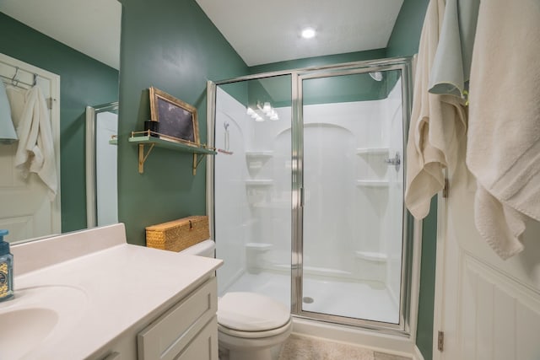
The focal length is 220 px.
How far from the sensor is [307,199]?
227cm

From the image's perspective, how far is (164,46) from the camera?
1364 mm

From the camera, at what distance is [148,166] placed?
4.11 ft

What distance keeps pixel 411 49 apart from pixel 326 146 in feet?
3.38

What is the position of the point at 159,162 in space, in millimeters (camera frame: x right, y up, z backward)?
(-681, 110, -1343)

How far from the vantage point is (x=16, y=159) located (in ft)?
2.34

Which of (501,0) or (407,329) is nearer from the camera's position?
(501,0)

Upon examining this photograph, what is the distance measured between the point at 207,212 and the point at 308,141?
3.93 feet

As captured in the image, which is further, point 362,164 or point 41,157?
point 362,164

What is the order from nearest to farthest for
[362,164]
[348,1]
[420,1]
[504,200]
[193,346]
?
1. [504,200]
2. [193,346]
3. [420,1]
4. [348,1]
5. [362,164]

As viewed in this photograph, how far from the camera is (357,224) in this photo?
225cm

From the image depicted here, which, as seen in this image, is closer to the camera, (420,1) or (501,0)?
(501,0)

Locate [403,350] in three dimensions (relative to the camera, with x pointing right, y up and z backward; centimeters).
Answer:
(87, -111, -141)

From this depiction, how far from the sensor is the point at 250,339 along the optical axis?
1.05 meters

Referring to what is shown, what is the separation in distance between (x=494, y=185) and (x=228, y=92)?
196 cm

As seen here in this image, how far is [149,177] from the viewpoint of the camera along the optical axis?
127 centimetres

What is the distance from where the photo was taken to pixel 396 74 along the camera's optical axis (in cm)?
164

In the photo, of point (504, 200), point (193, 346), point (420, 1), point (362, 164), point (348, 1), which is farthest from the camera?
point (362, 164)

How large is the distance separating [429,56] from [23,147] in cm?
150

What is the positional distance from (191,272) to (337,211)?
185cm

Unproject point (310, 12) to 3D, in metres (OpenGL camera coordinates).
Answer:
(0.33, 1.37, -1.76)

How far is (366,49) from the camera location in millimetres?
2316

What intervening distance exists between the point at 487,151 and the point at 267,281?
2.12 meters
